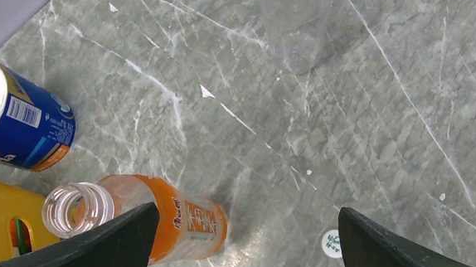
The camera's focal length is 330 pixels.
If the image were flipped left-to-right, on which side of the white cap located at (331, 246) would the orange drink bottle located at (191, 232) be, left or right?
Right
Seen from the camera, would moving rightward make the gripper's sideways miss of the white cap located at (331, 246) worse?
No
